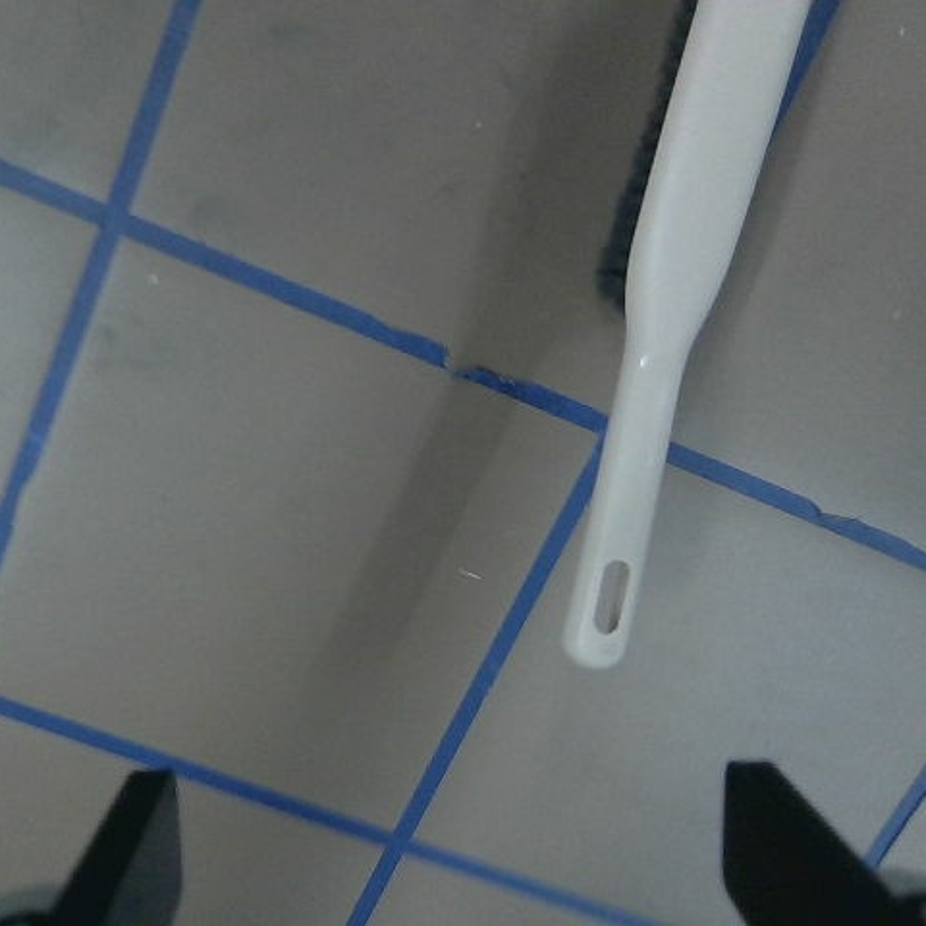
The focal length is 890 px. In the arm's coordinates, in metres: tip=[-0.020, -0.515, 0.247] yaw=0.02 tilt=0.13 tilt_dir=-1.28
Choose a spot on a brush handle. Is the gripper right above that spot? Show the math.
Brush handle: at (635, 423)
Spot straight below the gripper: (388, 472)
Error right in the image ≈ 0.096 m
Error up in the image ≈ 0.030 m
Image right, in the arm's axes = (cos(yaw), sin(yaw)) = (cos(0.02), sin(0.02)) = (1.000, 0.020)
Image up, in the arm's axes = (-sin(yaw), cos(yaw)) = (-0.020, 1.000)
Move = error right × image right + error up × image up = 0.096 × (1.000, 0.020) + 0.030 × (-0.020, 1.000) = (0.095, 0.032) m
Target = tip + move = (-0.020, -0.515) + (0.095, 0.032) = (0.075, -0.483) m
Length of the move = √(0.095² + 0.032²) = 0.100 m
Lined up (within 0.02 m)? 0.100 ≥ 0.02, so no
